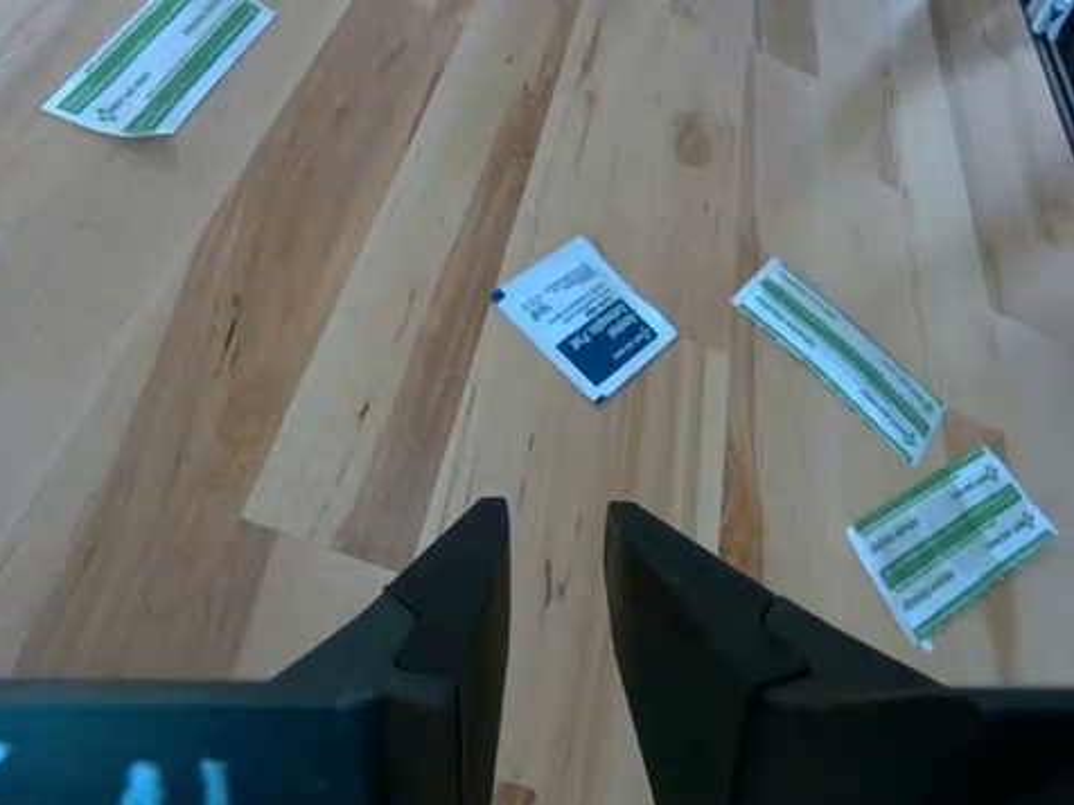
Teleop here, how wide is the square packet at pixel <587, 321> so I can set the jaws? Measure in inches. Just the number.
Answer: 2.0
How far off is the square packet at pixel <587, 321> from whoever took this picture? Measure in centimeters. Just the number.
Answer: 24.7
